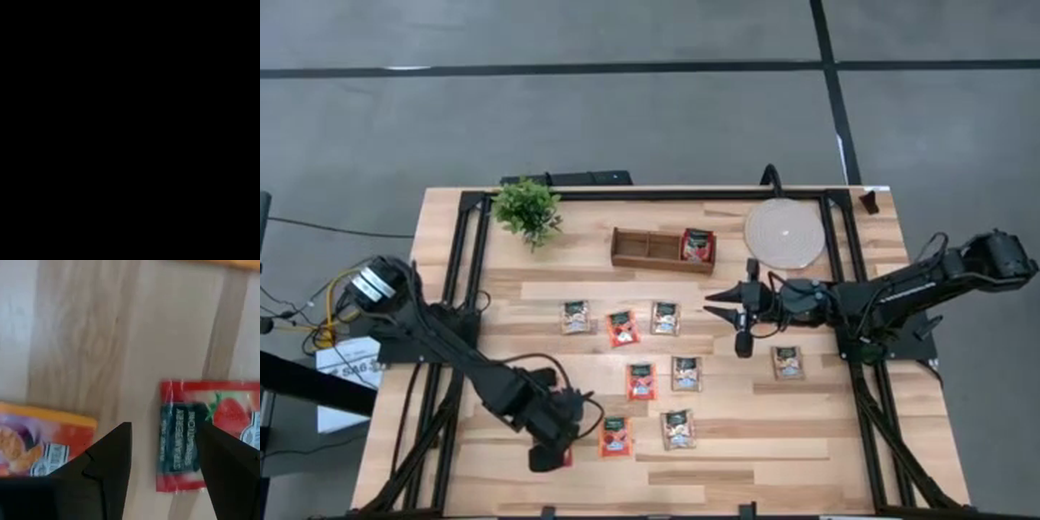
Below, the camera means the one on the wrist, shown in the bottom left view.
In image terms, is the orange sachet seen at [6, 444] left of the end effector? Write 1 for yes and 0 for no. 1
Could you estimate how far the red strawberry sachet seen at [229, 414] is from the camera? 5.5 inches from the camera.
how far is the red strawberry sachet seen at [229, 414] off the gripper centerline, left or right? 1.6 inches to the right, more or less.
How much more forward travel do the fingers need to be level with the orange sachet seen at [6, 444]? 0.3 inches along the approach axis.
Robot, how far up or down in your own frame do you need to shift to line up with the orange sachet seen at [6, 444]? That's 0.4 inches down, gripper frame.
